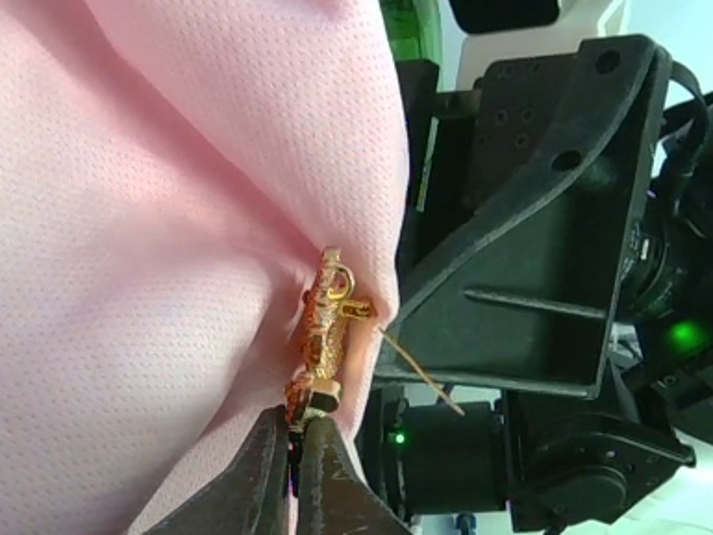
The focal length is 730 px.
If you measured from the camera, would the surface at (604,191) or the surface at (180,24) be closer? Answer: The surface at (180,24)
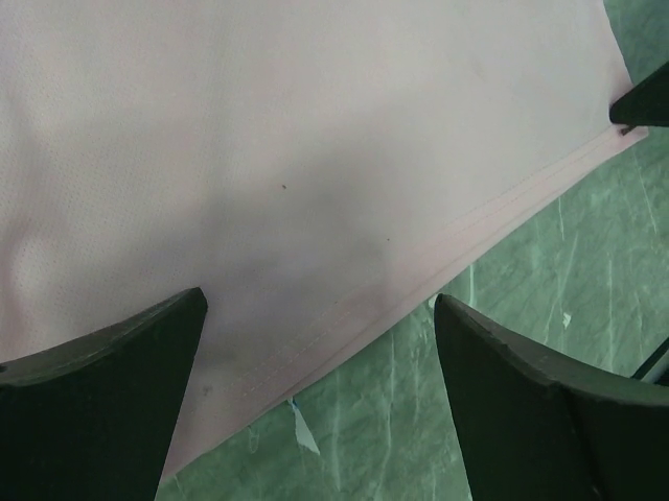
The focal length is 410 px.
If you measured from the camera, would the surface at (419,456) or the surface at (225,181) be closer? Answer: The surface at (225,181)
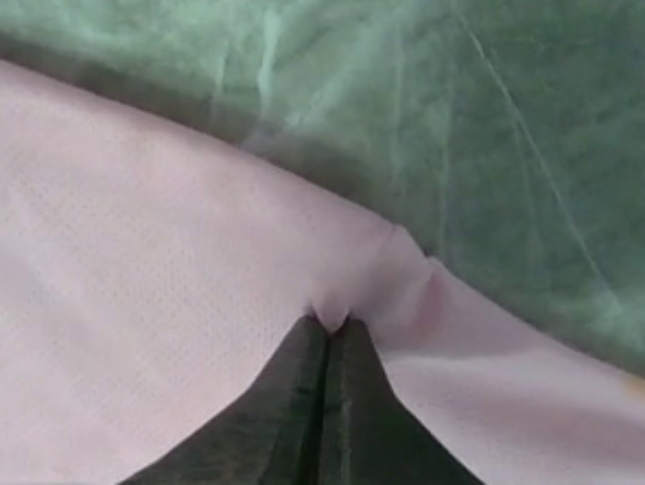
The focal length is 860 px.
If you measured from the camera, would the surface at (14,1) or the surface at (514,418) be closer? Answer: The surface at (14,1)
